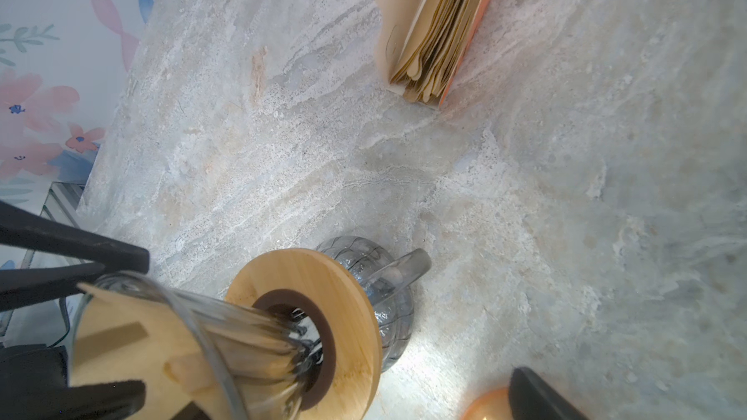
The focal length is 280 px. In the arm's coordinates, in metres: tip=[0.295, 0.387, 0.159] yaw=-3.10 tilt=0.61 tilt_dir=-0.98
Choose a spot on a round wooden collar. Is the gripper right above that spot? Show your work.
Round wooden collar: at (296, 272)
Spot straight below the gripper: (437, 296)
Error right in the image ≈ -0.058 m
Error up in the image ≈ 0.028 m
Image right, in the arm's axes = (cos(yaw), sin(yaw)) = (cos(-3.10), sin(-3.10)) = (-0.999, -0.042)
Image up, in the arm's axes = (-sin(yaw), cos(yaw)) = (0.042, -0.999)
Move = error right * image right + error up * image up = -0.058 * (-0.999, -0.042) + 0.028 * (0.042, -0.999) = (0.059, -0.026) m
New position = tip + move = (0.295, 0.387) + (0.059, -0.026) = (0.354, 0.361) m
Length of the move = sqrt(0.059^2 + (-0.026)^2) = 0.064 m
Lined up (within 0.02 m)? 0.064 >= 0.02, so no
